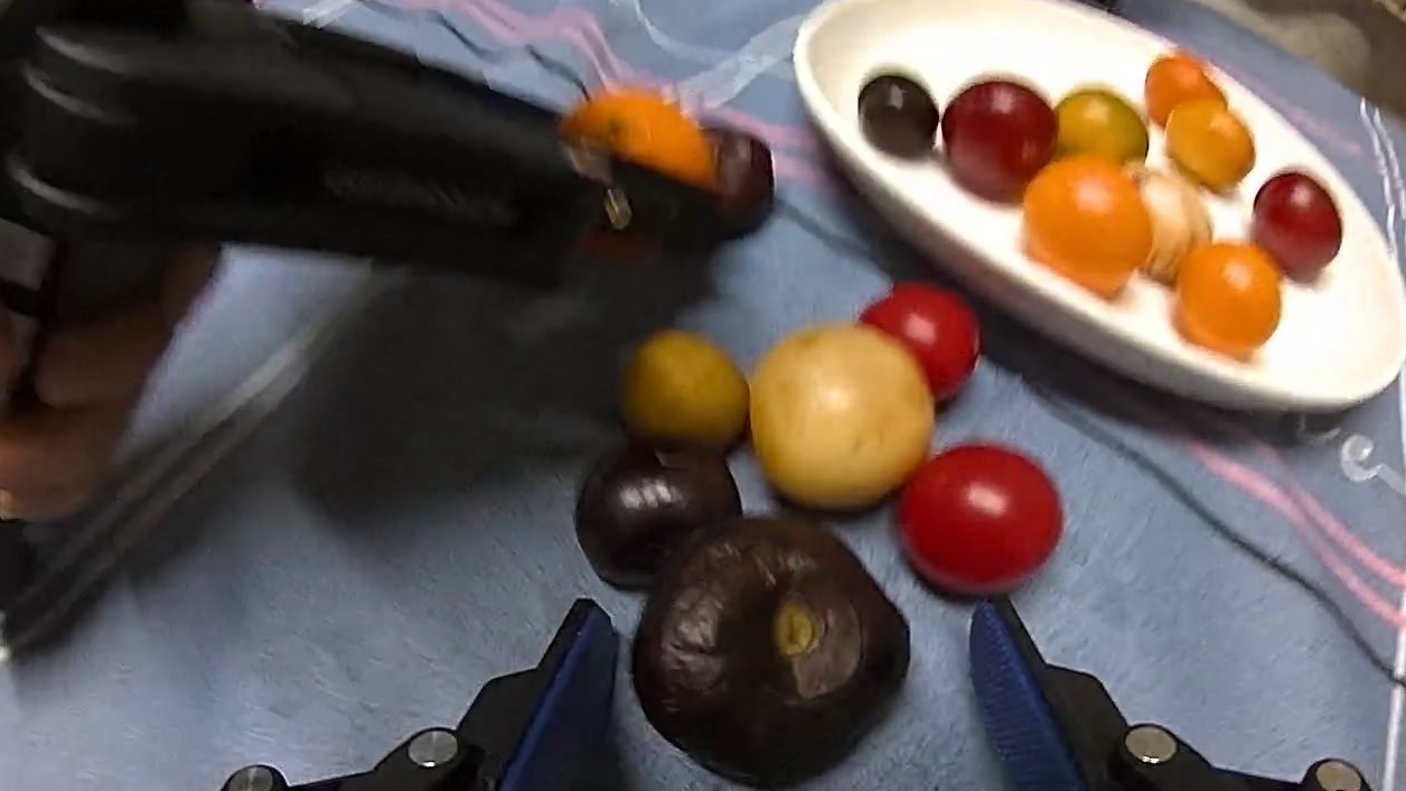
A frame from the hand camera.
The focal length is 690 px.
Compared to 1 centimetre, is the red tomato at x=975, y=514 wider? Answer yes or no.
yes
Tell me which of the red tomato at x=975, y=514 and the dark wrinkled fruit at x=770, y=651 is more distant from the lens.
the red tomato
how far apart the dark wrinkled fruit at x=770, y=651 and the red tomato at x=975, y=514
4.7 centimetres
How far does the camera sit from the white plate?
18.9 centimetres
